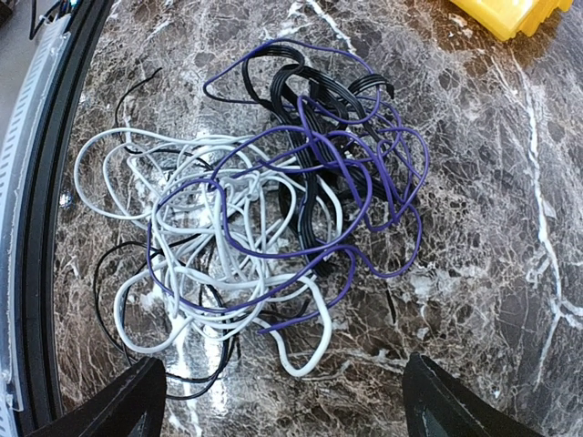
### I'm trying to tell which is farther from the camera, the point at (244, 335) or the point at (436, 369).
The point at (244, 335)

### depth of the point at (323, 293)
Report lengths in mm. Say it as you would aloud.
One hundred fifty-three millimetres

### What is the depth value of the point at (263, 118) (mm)? Say it as you would aloud.
One hundred eighty-six millimetres

### the point at (431, 40) further than 400 millimetres from cam
Return a boolean.
False

### The point at (41, 319) — depth (mm)? Say it as you would aloud.
One hundred eighty-one millimetres

### Judging from the image, how far is the point at (323, 293) from the point at (33, 263) (mm)? Say it as you would aloud.
Two hundred twenty-six millimetres

### Can you estimate how far the point at (436, 369) is from the point at (41, 319) (mm)? Say it as you would aloud.
Two hundred fifty-four millimetres

